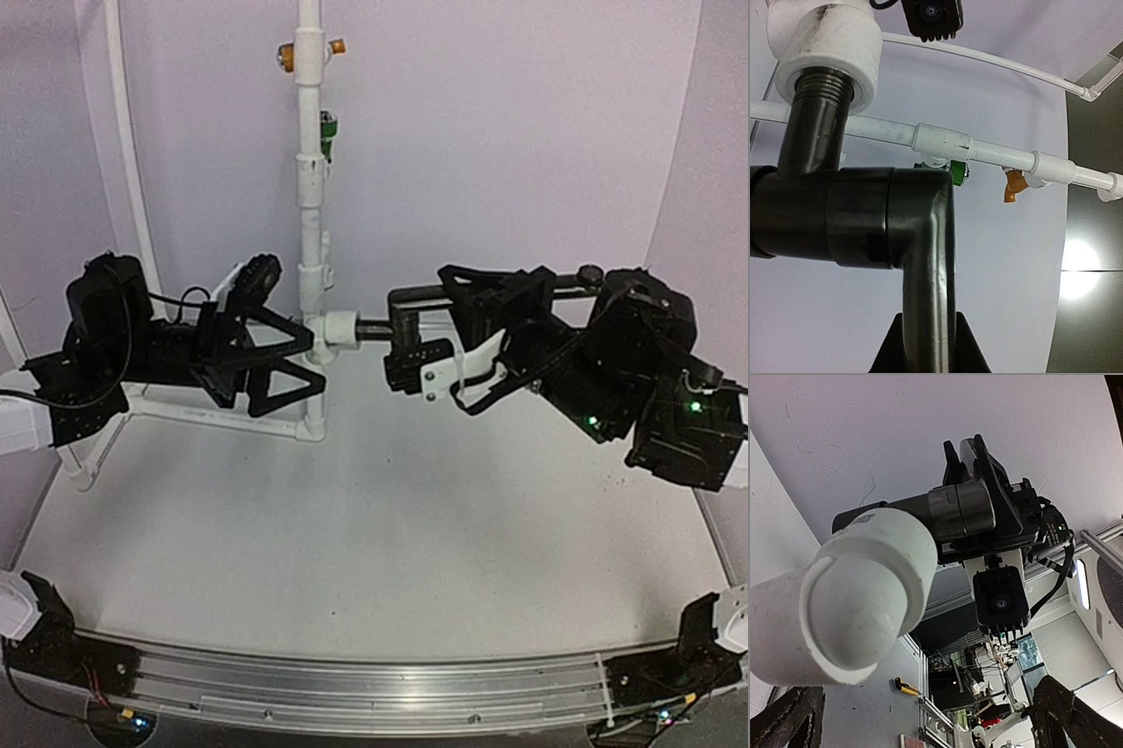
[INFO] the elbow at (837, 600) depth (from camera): 5.1 centimeters
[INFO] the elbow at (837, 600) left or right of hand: left
